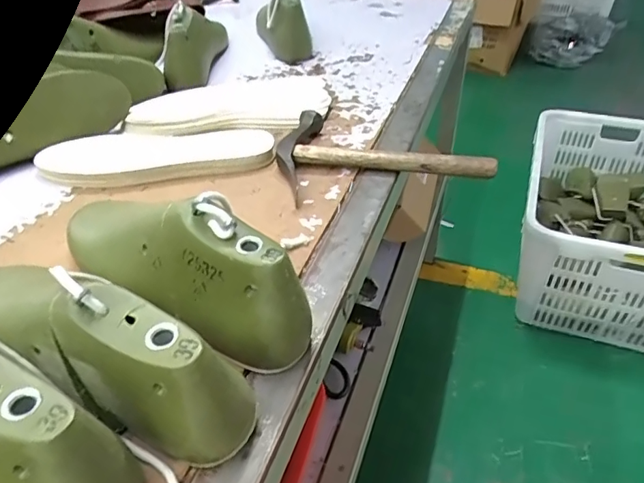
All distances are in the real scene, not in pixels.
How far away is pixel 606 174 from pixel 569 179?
112 millimetres

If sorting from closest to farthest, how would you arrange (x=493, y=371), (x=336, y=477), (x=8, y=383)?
(x=8, y=383), (x=336, y=477), (x=493, y=371)

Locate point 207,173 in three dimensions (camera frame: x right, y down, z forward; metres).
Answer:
(-0.124, -0.073, 0.532)

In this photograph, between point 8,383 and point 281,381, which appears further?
point 281,381

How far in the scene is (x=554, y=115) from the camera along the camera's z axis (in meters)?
1.477

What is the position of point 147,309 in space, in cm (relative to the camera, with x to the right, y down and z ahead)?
(-9.5, 3.7, 27.0)

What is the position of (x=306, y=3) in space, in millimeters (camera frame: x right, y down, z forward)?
(-37, -569, 1184)

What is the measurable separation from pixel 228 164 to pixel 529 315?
1027 mm

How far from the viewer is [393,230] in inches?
41.00

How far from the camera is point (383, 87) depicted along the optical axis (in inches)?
27.98

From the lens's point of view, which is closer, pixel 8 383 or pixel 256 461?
pixel 8 383

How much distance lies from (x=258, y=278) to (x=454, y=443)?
3.052 feet

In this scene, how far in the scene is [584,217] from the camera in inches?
59.84

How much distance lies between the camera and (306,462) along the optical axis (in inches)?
26.72

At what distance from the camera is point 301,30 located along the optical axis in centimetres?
80.3

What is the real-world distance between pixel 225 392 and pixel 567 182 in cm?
157.4

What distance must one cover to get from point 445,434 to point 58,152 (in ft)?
3.080

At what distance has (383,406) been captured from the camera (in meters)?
1.142

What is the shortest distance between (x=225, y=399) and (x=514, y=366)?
3.664 feet

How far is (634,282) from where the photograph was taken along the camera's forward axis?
108.0cm

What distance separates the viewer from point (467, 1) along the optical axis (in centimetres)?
101.7

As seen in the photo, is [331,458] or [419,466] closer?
[331,458]

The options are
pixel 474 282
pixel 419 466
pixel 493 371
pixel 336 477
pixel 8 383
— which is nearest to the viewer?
pixel 8 383
